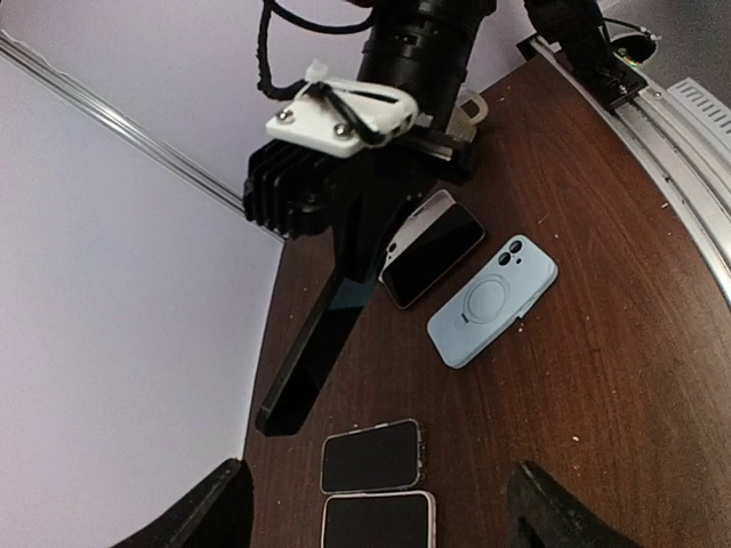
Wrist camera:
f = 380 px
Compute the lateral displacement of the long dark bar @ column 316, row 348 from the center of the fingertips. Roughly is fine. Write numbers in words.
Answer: Left: three centimetres
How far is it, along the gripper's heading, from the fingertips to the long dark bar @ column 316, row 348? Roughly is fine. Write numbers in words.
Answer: Eleven centimetres
